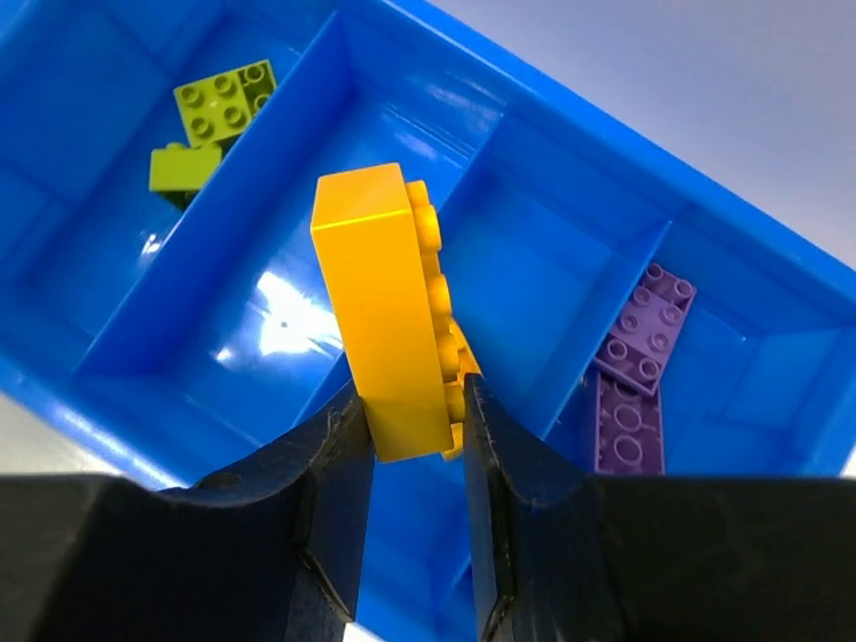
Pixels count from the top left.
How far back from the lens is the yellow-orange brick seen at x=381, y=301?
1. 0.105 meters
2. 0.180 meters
1. 0.105 meters

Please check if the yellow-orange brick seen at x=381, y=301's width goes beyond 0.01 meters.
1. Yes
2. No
1. Yes

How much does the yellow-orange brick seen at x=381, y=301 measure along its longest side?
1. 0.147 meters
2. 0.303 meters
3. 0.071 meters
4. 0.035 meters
3. 0.071 meters

